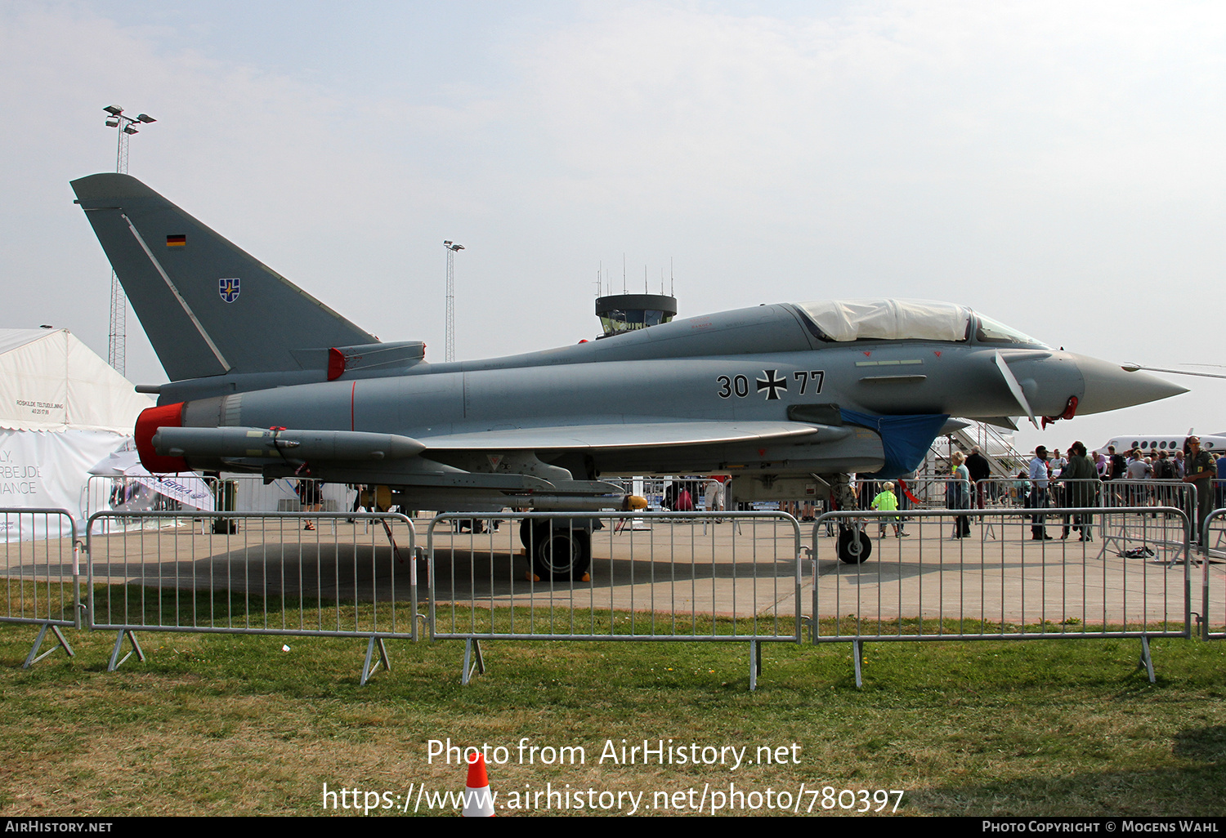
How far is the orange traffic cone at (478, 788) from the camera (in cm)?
313.5
